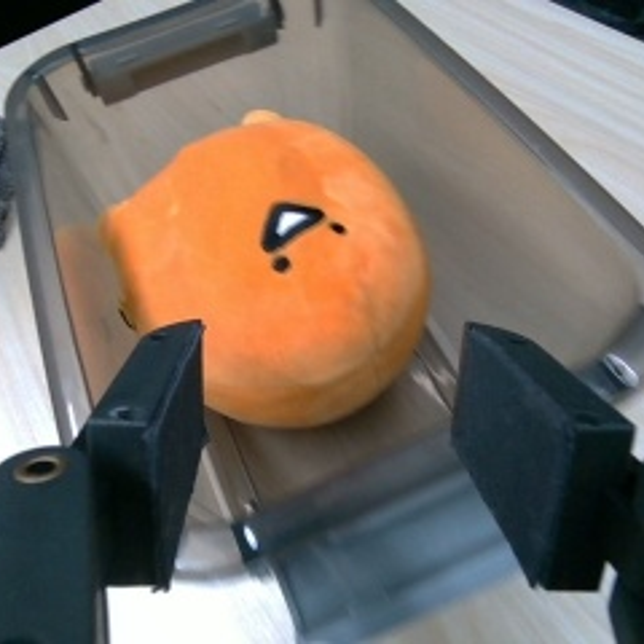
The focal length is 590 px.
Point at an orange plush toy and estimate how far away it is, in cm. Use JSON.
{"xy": [275, 304], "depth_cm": 19.9}
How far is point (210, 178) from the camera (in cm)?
22.6
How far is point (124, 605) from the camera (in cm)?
24.7
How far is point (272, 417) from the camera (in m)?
0.221
